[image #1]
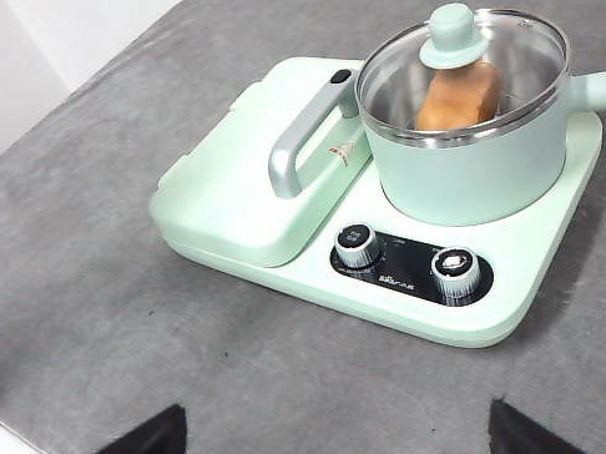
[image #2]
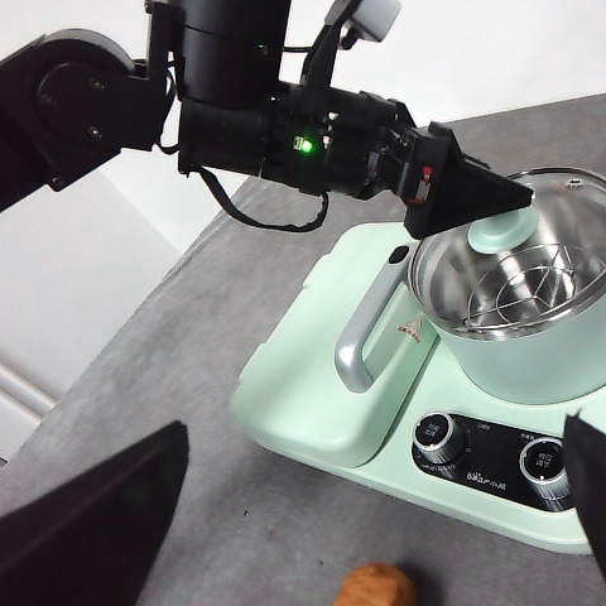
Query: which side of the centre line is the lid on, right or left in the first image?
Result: right
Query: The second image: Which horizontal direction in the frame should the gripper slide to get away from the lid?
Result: left
